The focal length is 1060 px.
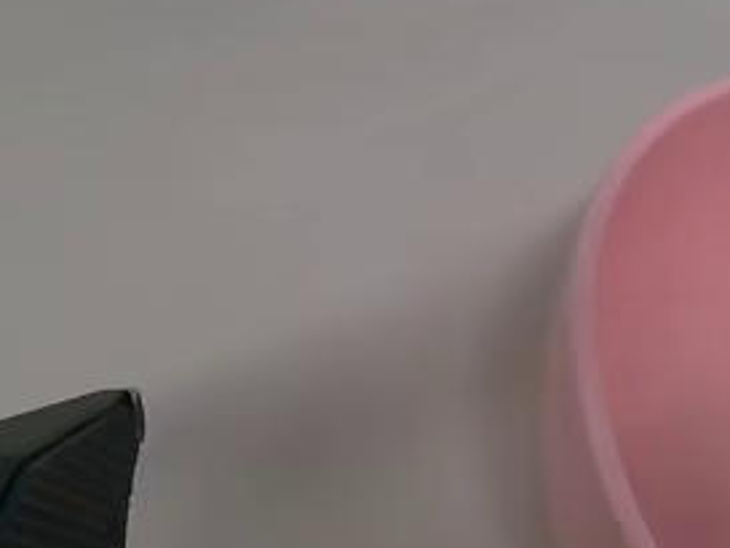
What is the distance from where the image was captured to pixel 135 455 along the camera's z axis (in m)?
0.101

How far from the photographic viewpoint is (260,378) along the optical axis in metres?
0.188

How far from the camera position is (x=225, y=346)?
190 mm

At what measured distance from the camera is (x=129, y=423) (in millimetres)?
99

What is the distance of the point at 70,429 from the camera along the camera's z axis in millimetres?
87

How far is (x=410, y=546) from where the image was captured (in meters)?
0.179
